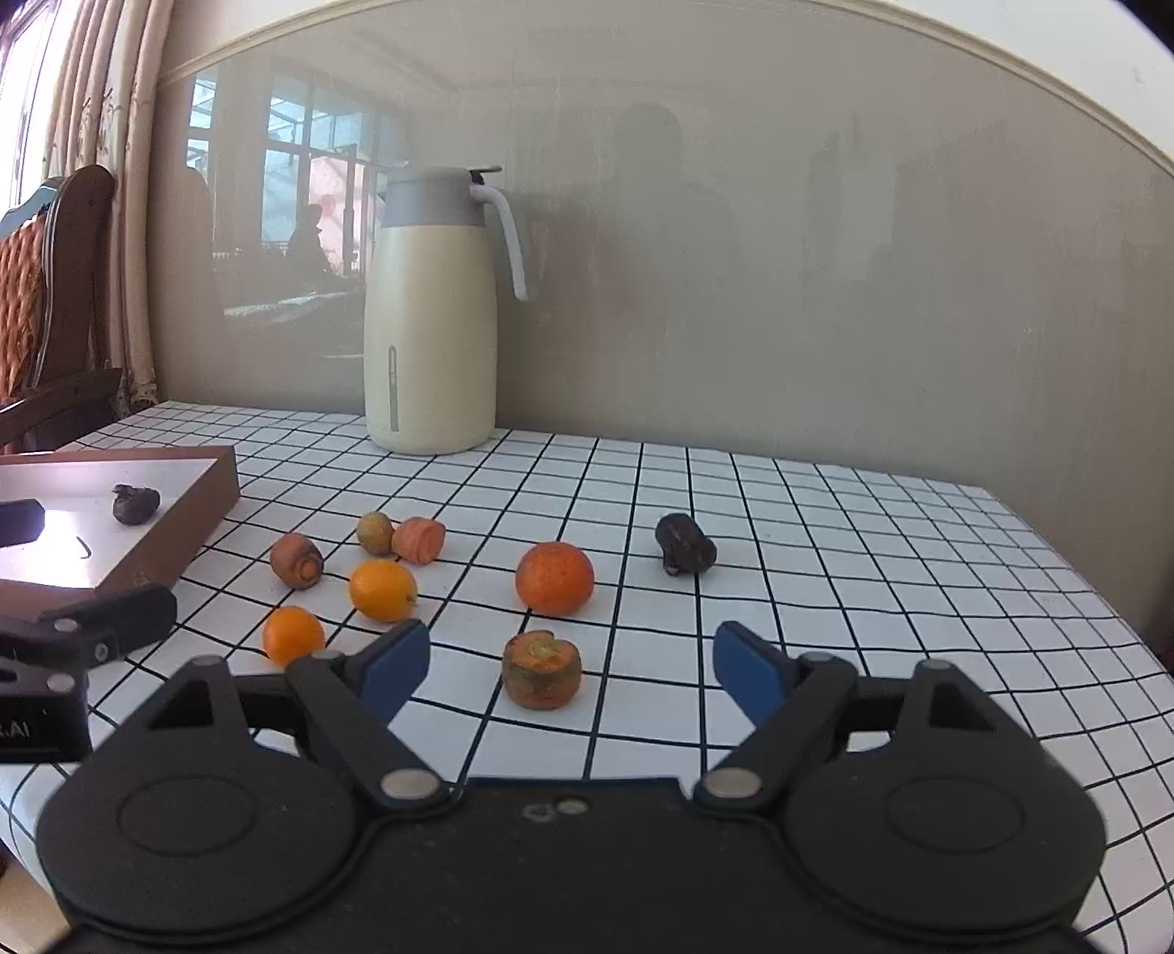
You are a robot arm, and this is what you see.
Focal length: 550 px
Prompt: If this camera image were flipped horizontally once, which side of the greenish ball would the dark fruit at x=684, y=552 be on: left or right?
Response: Left.

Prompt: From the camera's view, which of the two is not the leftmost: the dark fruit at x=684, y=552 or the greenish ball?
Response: The dark fruit.

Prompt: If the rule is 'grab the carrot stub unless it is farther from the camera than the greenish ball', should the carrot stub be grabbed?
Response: Yes.

